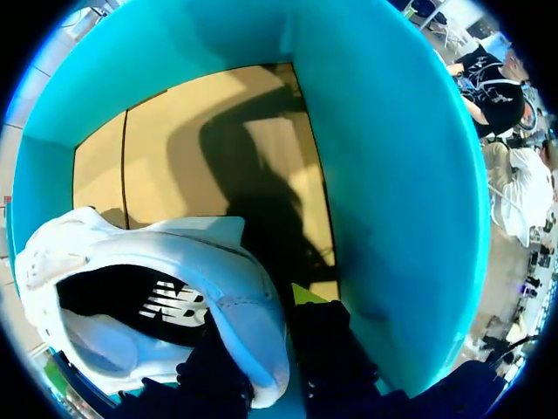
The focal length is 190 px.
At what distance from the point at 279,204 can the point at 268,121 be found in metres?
0.079

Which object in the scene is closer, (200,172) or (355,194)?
(355,194)

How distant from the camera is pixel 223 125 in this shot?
0.512 feet

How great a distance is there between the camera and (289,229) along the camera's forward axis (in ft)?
0.520

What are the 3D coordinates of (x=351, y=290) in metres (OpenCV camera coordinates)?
(0.060, 0.061, 0.131)

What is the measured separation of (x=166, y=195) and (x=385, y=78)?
187mm

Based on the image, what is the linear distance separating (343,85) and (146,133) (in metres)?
0.199

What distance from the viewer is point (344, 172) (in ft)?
0.374

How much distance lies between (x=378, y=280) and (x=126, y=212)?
0.237 m

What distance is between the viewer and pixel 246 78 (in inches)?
6.13

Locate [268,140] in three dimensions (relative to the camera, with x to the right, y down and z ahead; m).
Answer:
(-0.009, -0.066, 0.156)

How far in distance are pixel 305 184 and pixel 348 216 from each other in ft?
0.168

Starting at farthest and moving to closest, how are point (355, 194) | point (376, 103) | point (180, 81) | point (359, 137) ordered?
point (180, 81) → point (355, 194) → point (359, 137) → point (376, 103)

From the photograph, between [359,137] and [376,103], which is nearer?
[376,103]

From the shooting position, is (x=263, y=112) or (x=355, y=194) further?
(x=263, y=112)

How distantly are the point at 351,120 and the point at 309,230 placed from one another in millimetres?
98

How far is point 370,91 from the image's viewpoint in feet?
0.200

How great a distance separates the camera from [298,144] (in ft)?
0.516

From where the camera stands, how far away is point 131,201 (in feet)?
0.505

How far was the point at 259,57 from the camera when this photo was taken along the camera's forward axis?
0.143 metres

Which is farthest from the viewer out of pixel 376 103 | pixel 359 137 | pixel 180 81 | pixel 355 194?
pixel 180 81

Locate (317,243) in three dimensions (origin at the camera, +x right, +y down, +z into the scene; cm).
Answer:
(3.5, 2.7, 15.9)

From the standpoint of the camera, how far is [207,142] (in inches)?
6.13
